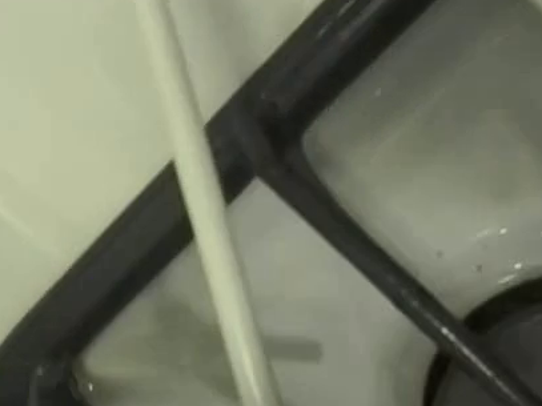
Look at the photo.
The z-distance from the camera to the point at (397, 361) is 0.285m.
In the real scene, the point at (512, 405) and the point at (522, 210) are separated by 0.060m, point to point.
Seen from the camera, the point at (290, 398) lies further off than the point at (462, 337) by about 0.050m.
Relative to the camera, the point at (81, 245) sits at a depth of 0.268m.
Looking through the camera, the point at (522, 210) is about 0.278m away.
The point at (512, 405) is at a depth of 0.240m.
